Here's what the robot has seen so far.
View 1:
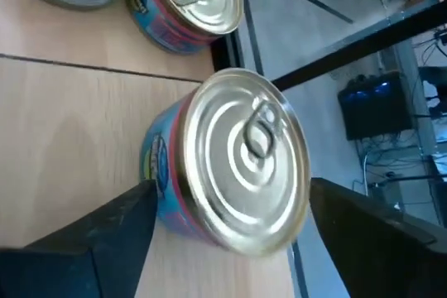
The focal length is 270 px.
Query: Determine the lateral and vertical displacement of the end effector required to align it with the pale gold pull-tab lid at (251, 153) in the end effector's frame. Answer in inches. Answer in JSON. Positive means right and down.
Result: {"right_in": 0.4, "down_in": -0.5}
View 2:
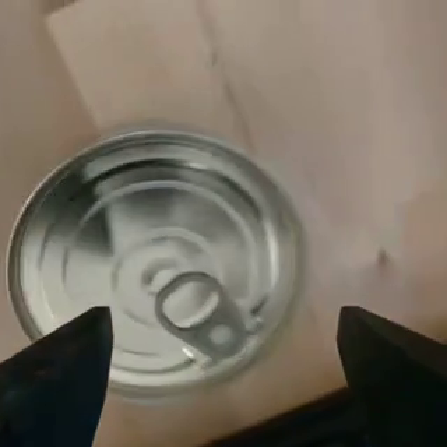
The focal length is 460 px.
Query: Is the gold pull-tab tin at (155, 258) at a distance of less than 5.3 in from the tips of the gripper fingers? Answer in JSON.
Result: {"estimate": true}
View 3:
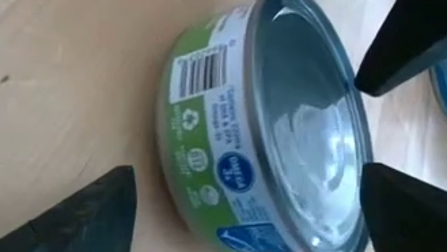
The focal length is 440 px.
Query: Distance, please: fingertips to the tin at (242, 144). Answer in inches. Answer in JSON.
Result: {"estimate_in": 0.5}
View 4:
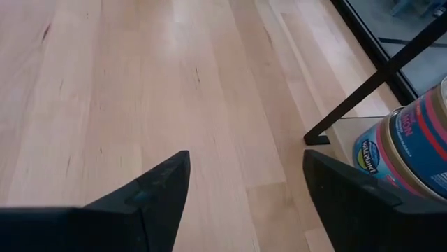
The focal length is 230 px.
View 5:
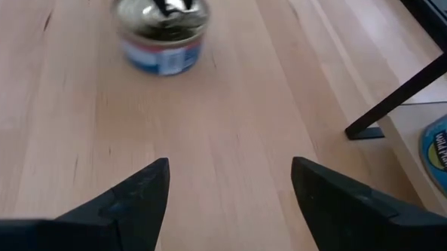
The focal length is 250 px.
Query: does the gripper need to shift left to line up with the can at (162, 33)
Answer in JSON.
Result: {"estimate": true}
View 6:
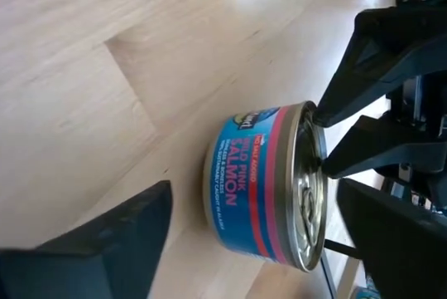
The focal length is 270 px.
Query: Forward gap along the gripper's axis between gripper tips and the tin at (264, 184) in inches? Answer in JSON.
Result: {"estimate_in": 0.3}
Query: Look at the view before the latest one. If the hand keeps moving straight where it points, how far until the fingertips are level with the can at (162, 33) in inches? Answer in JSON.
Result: {"estimate_in": 4.8}
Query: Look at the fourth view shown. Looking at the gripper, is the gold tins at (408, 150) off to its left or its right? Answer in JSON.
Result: {"estimate": "right"}
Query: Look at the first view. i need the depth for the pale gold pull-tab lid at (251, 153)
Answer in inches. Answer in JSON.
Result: {"estimate_in": 4.7}
